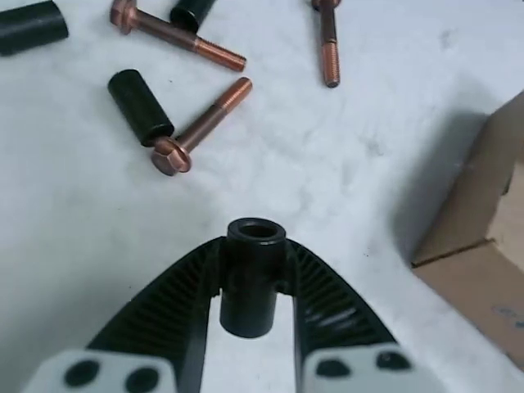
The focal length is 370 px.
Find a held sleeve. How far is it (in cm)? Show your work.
Position in the image: (255, 282)
Edge pixels: (250, 338), (260, 218)
Size in pixels = √((260 − 250)² + (338 − 218)²) = 120 px
Real size ≈ 4.1 cm
Distance from the camera = focal length × real size / size in pixels = 370 × 4.1 / 120 = 12.6 cm
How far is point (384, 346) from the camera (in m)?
0.08
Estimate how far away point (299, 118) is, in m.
0.21
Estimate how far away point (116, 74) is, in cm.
17.6
